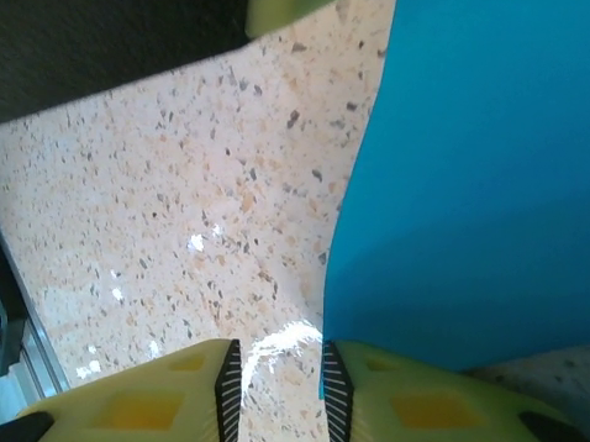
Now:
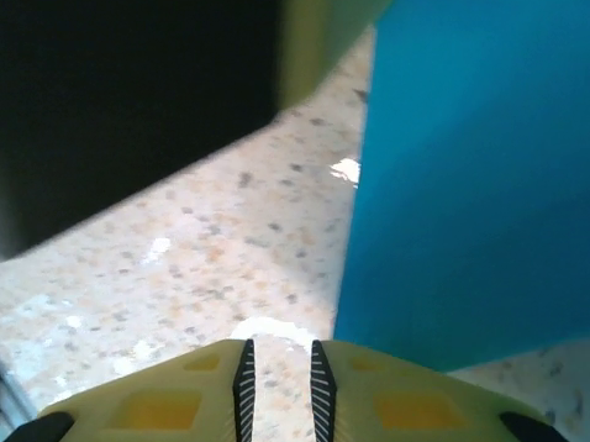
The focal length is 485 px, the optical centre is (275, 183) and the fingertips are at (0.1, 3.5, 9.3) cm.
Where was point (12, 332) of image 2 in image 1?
[45, 272]
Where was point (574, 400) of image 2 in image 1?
out of view
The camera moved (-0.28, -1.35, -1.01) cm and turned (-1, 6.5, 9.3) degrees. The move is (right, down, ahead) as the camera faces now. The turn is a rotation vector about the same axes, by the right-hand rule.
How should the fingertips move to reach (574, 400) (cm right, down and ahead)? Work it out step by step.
In image 1: out of view, so can't triangulate
Estimated depth ~ 7.8 cm
Right of the camera = (x - centre x) * depth / focal length = (574 - 275) * 7.8 / 485 = 4.8 cm
Down from the camera = (y - centre y) * depth / focal length = (400 - 183) * 7.8 / 485 = 3.5 cm
From the fingertips = (right, down, depth) - fingertips = (4.8, 3.5, 7.8) - (0.1, 3.5, 9.3) = (4.7, 0.0, -1.5) cm
Between the fingers? maybe
